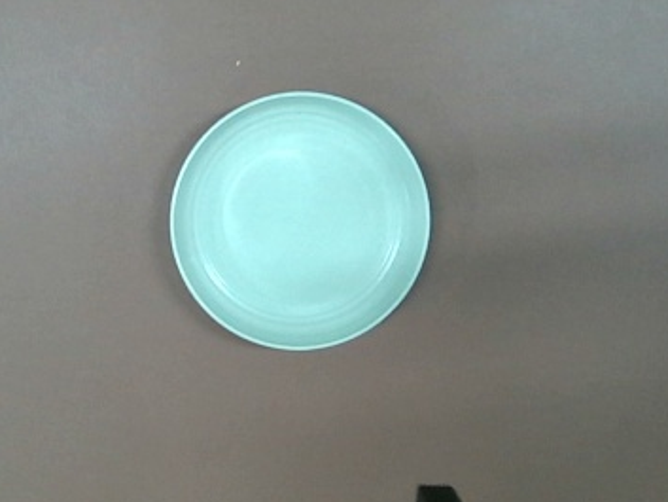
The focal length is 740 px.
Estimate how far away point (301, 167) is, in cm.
52.9
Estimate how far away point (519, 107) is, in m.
0.514
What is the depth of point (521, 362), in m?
0.544
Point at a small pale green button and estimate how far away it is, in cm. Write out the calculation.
Pixel: (301, 201)
Edges: (299, 91), (299, 349)
Size in the image = 349 - 91 = 258 px
True size ~ 18.4 cm
Depth = focal length * true size / size in the image = 740 * 18.4 / 258 = 52.8 cm
